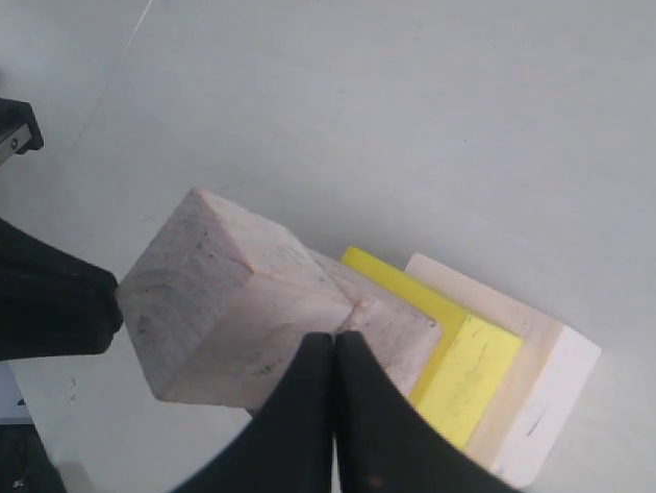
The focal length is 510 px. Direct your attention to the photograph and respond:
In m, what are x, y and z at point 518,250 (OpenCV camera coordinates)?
(0.116, 0.002, 0.316)

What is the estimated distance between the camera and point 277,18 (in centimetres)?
54.0

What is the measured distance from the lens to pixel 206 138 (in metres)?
0.558

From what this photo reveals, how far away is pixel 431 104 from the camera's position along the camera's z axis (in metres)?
0.387

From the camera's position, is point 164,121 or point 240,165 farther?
point 164,121

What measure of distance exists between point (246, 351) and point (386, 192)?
276mm

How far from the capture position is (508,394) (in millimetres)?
218

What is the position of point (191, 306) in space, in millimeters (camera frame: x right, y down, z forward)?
(-34, 15, 127)

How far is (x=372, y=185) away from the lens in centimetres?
40.0

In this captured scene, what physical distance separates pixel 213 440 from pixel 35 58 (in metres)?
0.901

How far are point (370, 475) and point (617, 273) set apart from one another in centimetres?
26.2

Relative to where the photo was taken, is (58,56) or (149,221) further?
(58,56)

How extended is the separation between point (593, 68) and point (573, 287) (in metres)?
0.139

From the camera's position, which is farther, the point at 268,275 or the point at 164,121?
the point at 164,121

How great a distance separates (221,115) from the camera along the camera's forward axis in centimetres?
55.4

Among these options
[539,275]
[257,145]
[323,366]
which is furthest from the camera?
[257,145]

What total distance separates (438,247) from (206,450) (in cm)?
25.4

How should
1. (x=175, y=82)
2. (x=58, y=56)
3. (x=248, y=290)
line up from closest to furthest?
(x=248, y=290) → (x=175, y=82) → (x=58, y=56)

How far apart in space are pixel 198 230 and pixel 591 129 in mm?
268

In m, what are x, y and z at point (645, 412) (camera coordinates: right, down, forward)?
(0.155, 0.081, 0.256)

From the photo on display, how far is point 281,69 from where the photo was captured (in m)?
0.512

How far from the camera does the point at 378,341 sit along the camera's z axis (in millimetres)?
157

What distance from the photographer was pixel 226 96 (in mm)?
558
